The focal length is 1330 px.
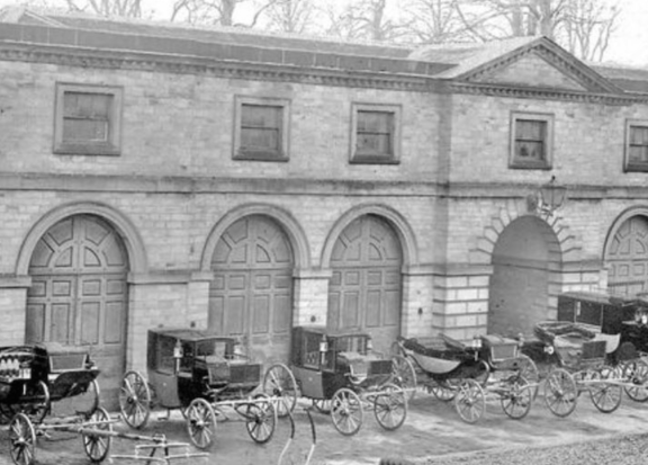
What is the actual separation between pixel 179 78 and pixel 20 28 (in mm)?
3438

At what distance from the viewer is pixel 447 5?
54282 millimetres

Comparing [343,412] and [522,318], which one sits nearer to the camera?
[343,412]

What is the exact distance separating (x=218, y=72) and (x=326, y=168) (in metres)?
3.37

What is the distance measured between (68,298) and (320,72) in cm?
739

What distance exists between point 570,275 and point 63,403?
13.7 metres

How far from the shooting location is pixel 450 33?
54702 mm

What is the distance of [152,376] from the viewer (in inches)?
947

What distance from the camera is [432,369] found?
26286 millimetres

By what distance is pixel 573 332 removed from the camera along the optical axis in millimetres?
28544

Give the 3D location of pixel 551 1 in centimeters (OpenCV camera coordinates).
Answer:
(893, -903, 5243)

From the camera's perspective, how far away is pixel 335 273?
29.7 metres

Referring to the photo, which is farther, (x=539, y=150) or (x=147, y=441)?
(x=539, y=150)

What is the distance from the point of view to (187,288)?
26830 millimetres

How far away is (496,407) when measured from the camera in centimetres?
2780

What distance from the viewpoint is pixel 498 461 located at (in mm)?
22516

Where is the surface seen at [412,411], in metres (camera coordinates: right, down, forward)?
(1.78, 3.61, 26.90)

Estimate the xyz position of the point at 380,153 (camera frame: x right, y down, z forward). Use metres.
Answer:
(1.27, -1.76, 29.94)

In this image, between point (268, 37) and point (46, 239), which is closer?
point (46, 239)

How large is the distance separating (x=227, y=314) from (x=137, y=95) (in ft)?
16.7

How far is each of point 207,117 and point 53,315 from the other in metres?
5.13
